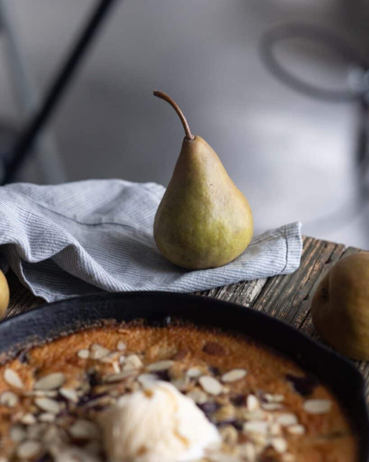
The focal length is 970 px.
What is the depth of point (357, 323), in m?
0.599
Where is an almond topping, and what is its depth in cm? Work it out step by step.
Pixel: (50, 381)
Endpoints: (33, 387), (64, 377)
Apparent span = √((64 - 33)² + (387 - 377)²) = 33 px
Physical span ≈ 1.9 cm
Depth = focal length · physical span / apparent span = 970 · 1.9 / 33 = 55.8 cm
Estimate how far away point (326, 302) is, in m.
0.622
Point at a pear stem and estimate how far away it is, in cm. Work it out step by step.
Pixel: (177, 110)
Endpoints: (155, 90), (194, 137)
Apparent span = √((194 - 155)² + (137 - 90)²) = 61 px
Physical span ≈ 4.2 cm
Depth = focal length · physical span / apparent span = 970 · 4.2 / 61 = 66.8 cm
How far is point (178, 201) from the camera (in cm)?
67.8
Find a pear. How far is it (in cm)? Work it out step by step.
Pixel: (200, 208)
Endpoints: (164, 93), (210, 266)
Apparent span = √((210 - 164)² + (266 - 93)²) = 179 px
Physical span ≈ 12.5 cm
Depth = focal length · physical span / apparent span = 970 · 12.5 / 179 = 67.7 cm
